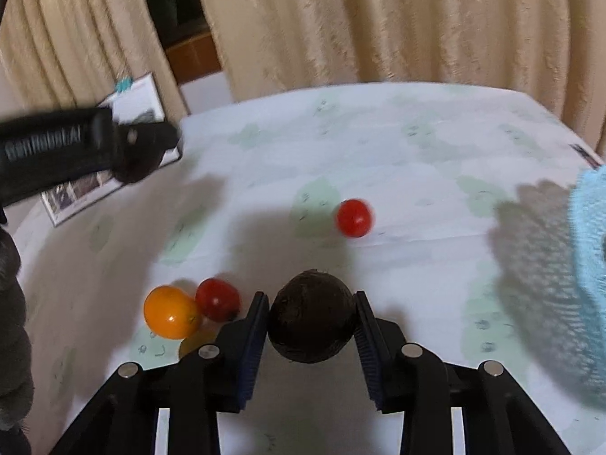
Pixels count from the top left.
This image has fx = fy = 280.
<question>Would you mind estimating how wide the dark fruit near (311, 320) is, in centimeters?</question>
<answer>Somewhere near 3.5 cm.</answer>
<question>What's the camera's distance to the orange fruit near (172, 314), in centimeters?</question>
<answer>It's roughly 14.8 cm from the lens.</answer>
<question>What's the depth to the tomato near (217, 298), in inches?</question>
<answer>Approximately 6.1 in.</answer>
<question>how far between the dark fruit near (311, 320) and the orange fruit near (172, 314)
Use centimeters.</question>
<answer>Best guess: 9.7 cm.</answer>
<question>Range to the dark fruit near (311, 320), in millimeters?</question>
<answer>That's 102 mm.</answer>
